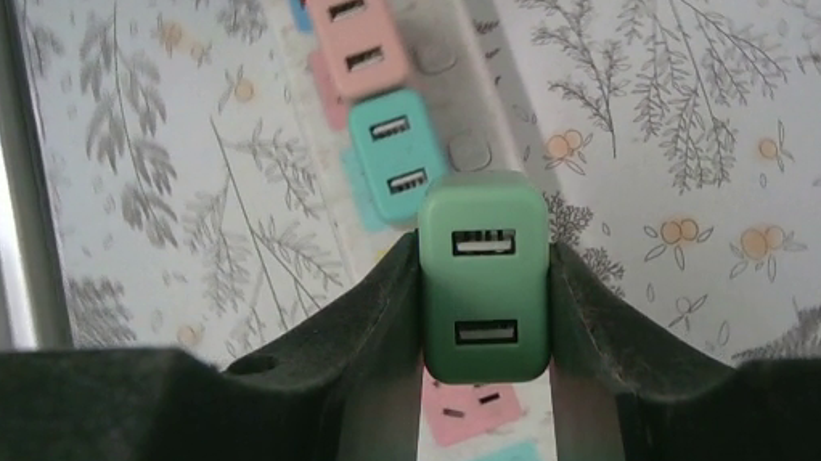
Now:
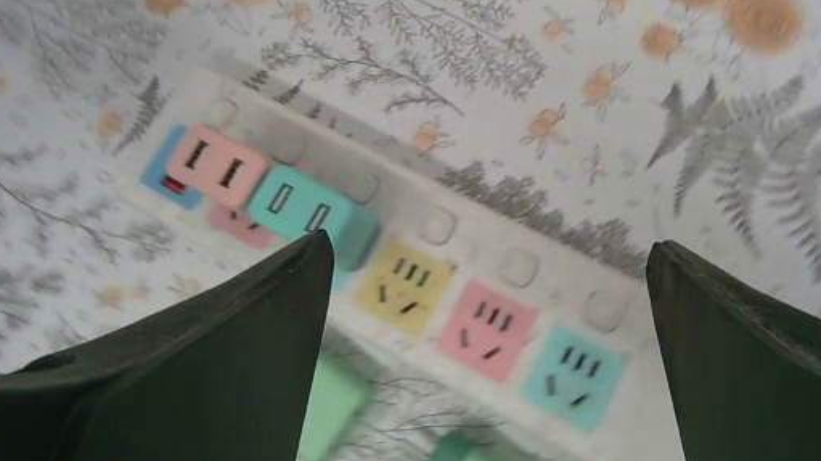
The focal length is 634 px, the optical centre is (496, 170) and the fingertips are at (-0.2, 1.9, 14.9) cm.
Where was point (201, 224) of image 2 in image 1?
[298, 55]
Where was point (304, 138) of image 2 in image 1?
[457, 57]
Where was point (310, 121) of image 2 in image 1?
[475, 35]
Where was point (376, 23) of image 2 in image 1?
out of view
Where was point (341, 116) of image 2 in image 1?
[505, 53]
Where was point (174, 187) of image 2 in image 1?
out of view
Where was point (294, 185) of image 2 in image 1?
[412, 123]
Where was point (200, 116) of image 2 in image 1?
out of view
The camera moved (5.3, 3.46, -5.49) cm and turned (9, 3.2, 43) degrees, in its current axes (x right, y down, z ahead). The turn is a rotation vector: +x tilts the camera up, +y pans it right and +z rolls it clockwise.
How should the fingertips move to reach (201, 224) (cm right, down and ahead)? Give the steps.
Match in image 1: (298, 55)
Lens distortion: small
With the camera's turn undone = (298, 55) rotated by (-9, -3.2, -43) degrees = (271, 327)
Shift in y = 327 - 224 = 103 px
Pixels from centre = 327 - 170 = 157 px
Depth = (focal length * move down - pixels from centre * move ahead) / shift = (634 * 3.46 - 157 * (-5.49)) / 103 = (2193.64 - (-861.93)) / 103 = 3055.57 / 103 = 29.7 cm
Right of the camera = (x - centre x) * depth / focal length = (201 - 496) * 29.7 / 634 = -13.8 cm
Down from the camera = (y - centre y) * depth / focal length = (224 - 170) * 29.7 / 634 = 2.5 cm
From the fingertips = (right, down, depth) - fingertips = (-13.8, 2.5, 29.7) - (-0.2, 1.9, 14.9) = (-13.6, 0.6, 14.8) cm
Between the fingers? no
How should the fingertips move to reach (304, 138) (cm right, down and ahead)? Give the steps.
Match in image 1: (457, 57)
Lens distortion: small
With the camera's turn undone = (457, 57) rotated by (-9, -3.2, -43) degrees = (394, 218)
Shift in x = 394 - 304 = 90 px
Pixels from centre = 394 - 496 = -102 px
Depth = (focal length * move right - pixels from centre * move ahead) / shift = (634 * 5.3 - (-102) * (-5.49)) / 90 = (3360.2 - 559.98) / 90 = 2800.22 / 90 = 31.1 cm
Right of the camera = (x - centre x) * depth / focal length = (304 - 496) * 31.1 / 634 = -9.4 cm
Down from the camera = (y - centre y) * depth / focal length = (138 - 170) * 31.1 / 634 = -1.6 cm
From the fingertips = (right, down, depth) - fingertips = (-9.4, -1.6, 31.1) - (-0.2, 1.9, 14.9) = (-9.2, -3.5, 16.2) cm
Between the fingers? no
